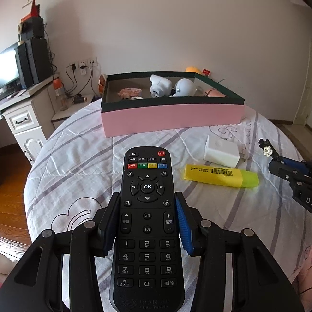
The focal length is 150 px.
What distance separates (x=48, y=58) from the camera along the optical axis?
0.751 metres

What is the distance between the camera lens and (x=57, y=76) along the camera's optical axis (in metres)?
0.923

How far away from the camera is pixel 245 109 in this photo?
13.74 inches

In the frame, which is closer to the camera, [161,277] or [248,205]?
[161,277]

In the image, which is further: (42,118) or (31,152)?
(31,152)

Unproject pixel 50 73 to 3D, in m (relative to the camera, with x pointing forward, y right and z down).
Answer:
(0.846, -0.853, -0.689)

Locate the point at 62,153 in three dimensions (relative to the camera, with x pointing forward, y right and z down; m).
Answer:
(0.196, -0.142, -0.004)

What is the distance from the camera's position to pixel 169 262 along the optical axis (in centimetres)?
7.3

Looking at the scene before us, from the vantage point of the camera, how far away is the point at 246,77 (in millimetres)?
1339

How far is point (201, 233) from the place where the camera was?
7.1 cm

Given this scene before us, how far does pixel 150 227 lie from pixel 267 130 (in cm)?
34.3

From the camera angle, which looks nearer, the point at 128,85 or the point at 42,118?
the point at 128,85

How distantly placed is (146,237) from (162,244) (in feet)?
0.039

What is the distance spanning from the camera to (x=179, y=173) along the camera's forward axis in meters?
0.180

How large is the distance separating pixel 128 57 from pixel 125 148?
1184mm

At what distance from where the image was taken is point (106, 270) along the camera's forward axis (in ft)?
0.305

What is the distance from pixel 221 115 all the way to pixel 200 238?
25.1 cm

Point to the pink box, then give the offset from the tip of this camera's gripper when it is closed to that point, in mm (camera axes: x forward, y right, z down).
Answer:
(173, 117), offset (110, 39, -100)
